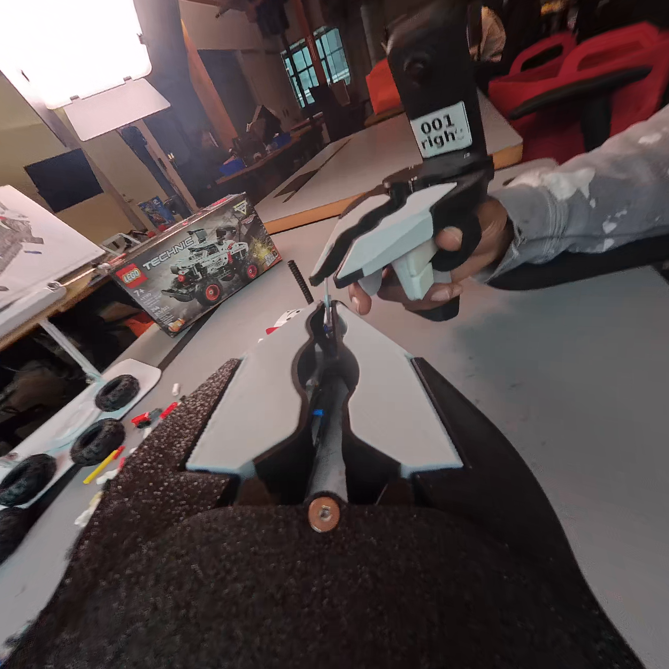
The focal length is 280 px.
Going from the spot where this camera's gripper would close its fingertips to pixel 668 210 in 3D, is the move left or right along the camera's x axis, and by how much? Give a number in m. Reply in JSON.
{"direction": "right", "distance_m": 0.286}

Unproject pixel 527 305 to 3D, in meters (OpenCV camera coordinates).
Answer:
(0.186, -0.028, 0.270)

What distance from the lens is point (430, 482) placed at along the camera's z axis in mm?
61

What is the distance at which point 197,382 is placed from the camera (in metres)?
0.378

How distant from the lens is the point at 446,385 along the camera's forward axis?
8.6 centimetres

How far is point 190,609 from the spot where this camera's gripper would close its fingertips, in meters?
0.126

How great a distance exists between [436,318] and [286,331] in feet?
0.609

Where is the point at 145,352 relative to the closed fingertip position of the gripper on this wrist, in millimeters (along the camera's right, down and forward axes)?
(-344, 46, 357)

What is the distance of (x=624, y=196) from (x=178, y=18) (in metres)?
0.664

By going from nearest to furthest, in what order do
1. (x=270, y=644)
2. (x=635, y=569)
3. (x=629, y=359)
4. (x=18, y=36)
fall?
(x=270, y=644) → (x=635, y=569) → (x=629, y=359) → (x=18, y=36)

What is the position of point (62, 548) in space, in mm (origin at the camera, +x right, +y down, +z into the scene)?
(-251, 198, 259)

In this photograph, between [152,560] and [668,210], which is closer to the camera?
[152,560]

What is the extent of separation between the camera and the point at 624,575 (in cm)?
13.1

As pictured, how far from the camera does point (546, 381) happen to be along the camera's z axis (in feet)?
0.691

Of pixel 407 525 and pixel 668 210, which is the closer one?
pixel 407 525

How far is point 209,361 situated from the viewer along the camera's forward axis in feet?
1.332

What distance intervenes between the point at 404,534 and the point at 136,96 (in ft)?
2.643

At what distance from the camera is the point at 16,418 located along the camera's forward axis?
1721 millimetres

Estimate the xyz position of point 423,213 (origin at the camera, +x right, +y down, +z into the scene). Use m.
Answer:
(0.049, -0.066, 0.153)

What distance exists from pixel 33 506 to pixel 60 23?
0.662m

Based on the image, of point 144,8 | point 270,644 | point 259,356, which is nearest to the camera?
point 270,644

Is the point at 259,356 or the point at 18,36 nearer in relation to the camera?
the point at 259,356

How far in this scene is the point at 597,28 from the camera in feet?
9.398

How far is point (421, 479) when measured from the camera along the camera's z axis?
0.203 feet

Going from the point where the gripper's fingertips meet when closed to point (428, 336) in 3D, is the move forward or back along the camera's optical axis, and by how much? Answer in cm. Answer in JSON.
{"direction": "forward", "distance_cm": 13.5}

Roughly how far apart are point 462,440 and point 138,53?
80.4cm

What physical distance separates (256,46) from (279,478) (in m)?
6.582
